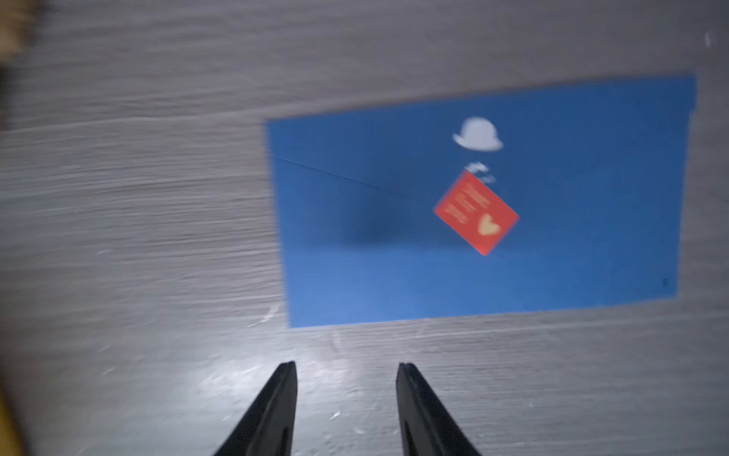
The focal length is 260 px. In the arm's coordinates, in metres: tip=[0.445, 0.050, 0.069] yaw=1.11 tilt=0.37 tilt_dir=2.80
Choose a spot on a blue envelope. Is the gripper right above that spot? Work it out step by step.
Blue envelope: at (355, 276)
Going straight down, the gripper lands at: (360, 314)
Offset right in the picture ≈ -0.003 m
Offset up in the picture ≈ 0.021 m
Picture right, in the arm's axes = (cos(yaw), sin(yaw)) = (cos(1.11), sin(1.11)) = (0.445, 0.896)
Picture up, in the arm's axes = (-sin(yaw), cos(yaw)) = (-0.896, 0.445)
Move = offset right · picture right + offset up · picture up = -0.003 · (0.445, 0.896) + 0.021 · (-0.896, 0.445) = (-0.020, 0.007) m
Target = tip + move = (0.445, 0.050) + (-0.020, 0.007) = (0.425, 0.057) m
Distance to move = √((-0.020)² + 0.007²) = 0.021 m
Lined up (within 0.02 m)? 0.021 ≥ 0.02, so no
